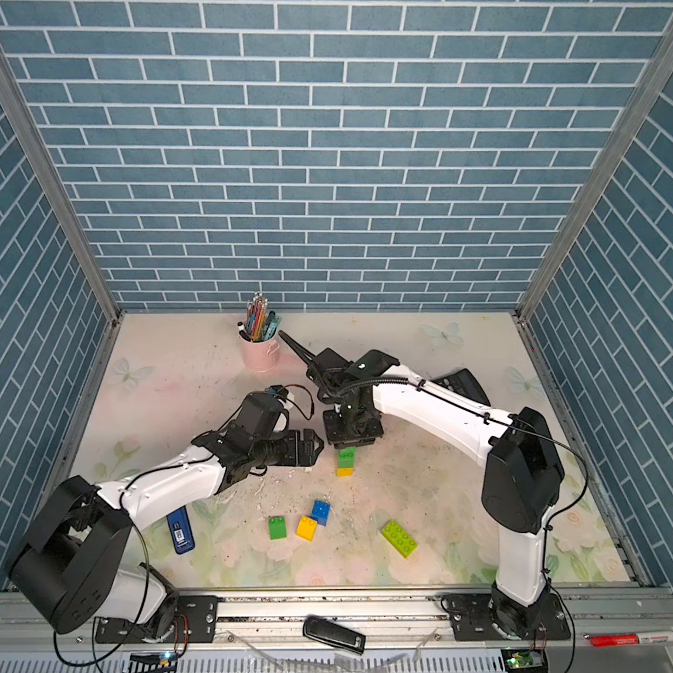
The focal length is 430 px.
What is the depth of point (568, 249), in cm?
108.2
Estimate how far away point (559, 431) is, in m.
1.009
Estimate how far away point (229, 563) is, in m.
0.816
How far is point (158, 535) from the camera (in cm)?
84.6
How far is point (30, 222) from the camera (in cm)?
89.8
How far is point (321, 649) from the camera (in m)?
0.724
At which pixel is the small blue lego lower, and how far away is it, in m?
(321, 511), 0.838 m
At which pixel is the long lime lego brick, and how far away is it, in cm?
(405, 546), 81.7 cm
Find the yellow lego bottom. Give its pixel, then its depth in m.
(306, 529), 0.838 m
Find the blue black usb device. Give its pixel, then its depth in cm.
(183, 534), 81.5 cm
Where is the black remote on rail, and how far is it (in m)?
(315, 627), 0.715 m
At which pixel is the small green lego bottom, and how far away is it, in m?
(278, 526), 0.838 m
